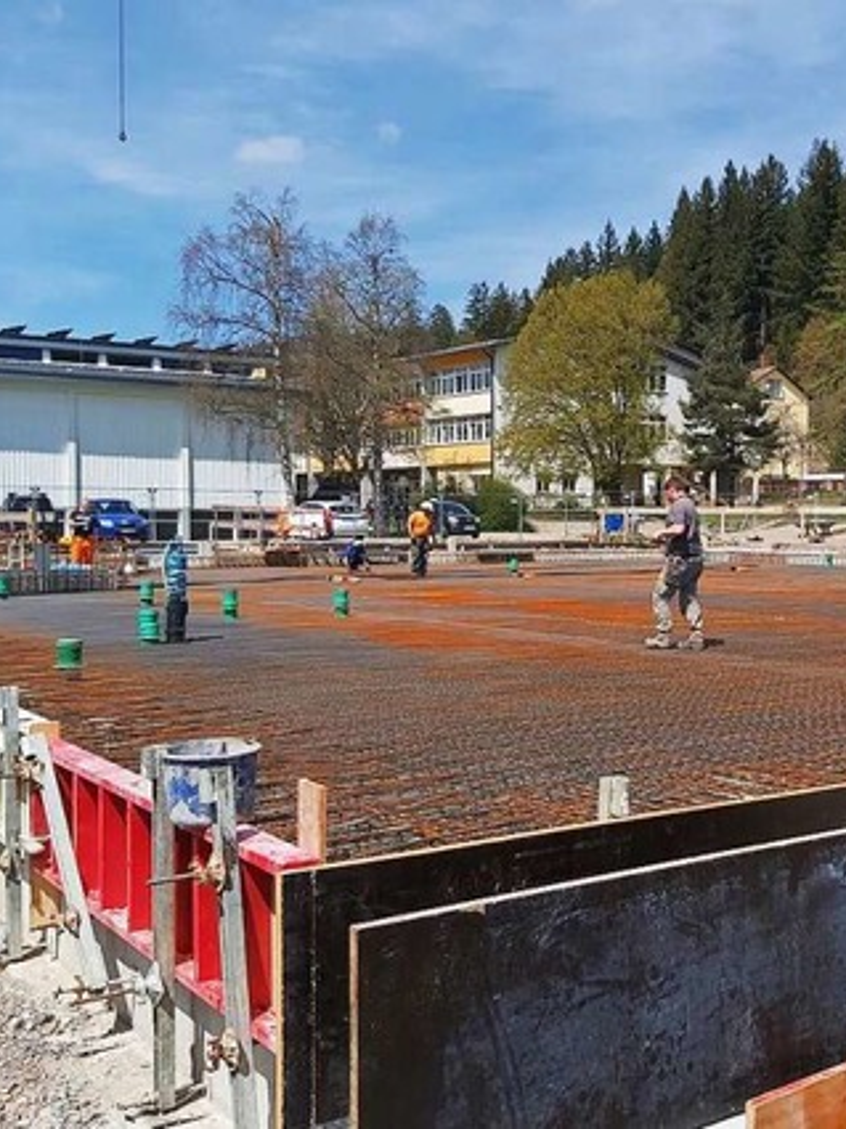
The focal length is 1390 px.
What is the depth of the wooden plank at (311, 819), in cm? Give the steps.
Edges: (313, 779), (312, 858)
Real size ≈ 23.9 cm
Apparent size = √((313 - 312)² + (858 - 779)²) = 79 px
Distance from the camera = focal length × real size / apparent size = 1390 × 23.9 / 79 = 420.5 cm
